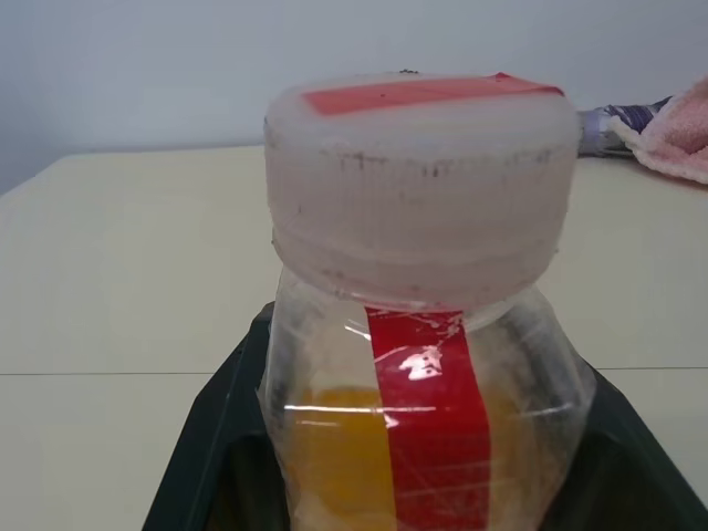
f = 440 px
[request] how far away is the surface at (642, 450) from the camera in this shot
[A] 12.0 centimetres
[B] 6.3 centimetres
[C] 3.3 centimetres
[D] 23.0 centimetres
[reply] [B]
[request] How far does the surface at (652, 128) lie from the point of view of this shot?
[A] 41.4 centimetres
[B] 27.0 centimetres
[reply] [A]
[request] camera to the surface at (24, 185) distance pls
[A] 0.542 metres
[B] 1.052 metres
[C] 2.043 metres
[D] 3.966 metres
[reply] [A]
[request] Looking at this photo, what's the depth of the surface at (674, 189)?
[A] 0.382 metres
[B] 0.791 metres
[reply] [A]
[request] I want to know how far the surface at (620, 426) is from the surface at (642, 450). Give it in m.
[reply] 0.004 metres.
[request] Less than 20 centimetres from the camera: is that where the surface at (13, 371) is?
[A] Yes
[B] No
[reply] [B]
